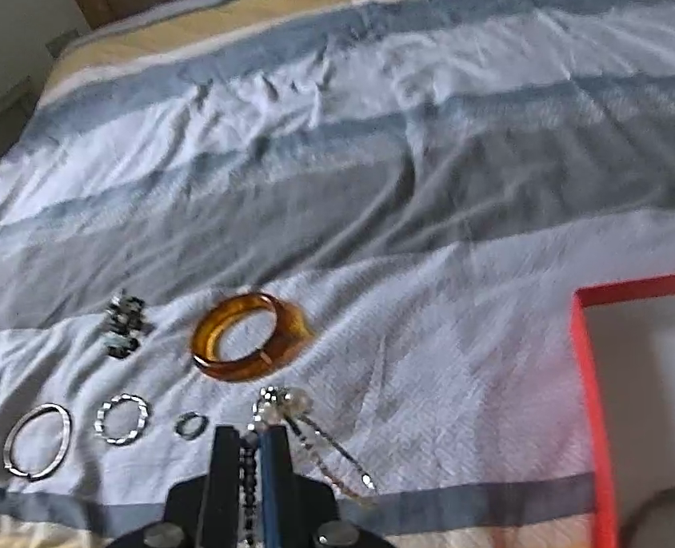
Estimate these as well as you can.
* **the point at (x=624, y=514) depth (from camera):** 189 millimetres.
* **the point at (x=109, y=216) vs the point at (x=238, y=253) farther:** The point at (x=109, y=216).
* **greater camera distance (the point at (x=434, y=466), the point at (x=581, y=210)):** The point at (x=581, y=210).
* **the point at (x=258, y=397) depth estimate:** 297 millimetres.
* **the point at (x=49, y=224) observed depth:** 591 millimetres.
